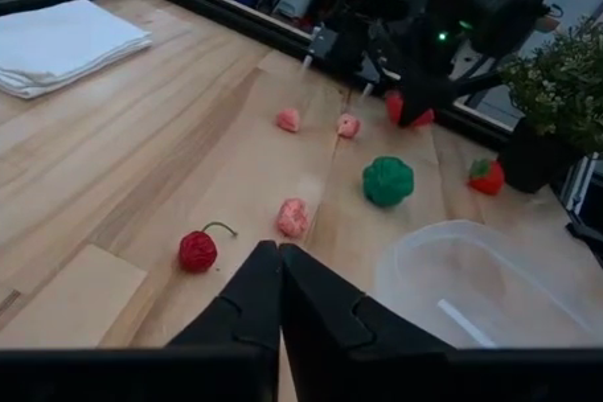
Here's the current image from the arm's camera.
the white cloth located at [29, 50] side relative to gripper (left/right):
left
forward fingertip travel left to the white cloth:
335 mm
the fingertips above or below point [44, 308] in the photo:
above
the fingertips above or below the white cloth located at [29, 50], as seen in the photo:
below
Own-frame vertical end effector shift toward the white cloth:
up
